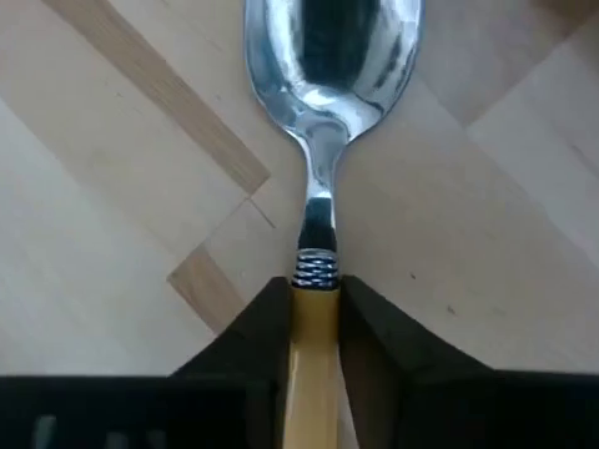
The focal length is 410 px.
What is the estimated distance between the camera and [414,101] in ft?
0.34

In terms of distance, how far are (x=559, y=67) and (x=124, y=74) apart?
0.11 m

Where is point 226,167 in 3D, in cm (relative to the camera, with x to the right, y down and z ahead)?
(-2.0, -1.5, 11.0)

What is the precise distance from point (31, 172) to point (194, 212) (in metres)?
0.05

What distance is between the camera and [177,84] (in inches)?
4.25

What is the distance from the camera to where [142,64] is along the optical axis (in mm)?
108

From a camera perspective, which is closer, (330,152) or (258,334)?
(258,334)

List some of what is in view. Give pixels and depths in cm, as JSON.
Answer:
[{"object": "spoon", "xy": [331, 75], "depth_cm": 10.3}]

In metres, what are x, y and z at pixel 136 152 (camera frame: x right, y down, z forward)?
(-0.045, -0.020, 0.110)

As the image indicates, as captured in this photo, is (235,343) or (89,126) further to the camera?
(89,126)

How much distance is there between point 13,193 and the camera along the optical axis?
0.11 metres

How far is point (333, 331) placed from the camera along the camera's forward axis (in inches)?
3.84

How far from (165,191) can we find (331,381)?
0.07 metres

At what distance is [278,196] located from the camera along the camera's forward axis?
112 mm

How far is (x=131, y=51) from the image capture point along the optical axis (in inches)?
4.22

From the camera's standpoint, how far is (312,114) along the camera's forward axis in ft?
0.35

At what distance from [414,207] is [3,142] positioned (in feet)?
0.39
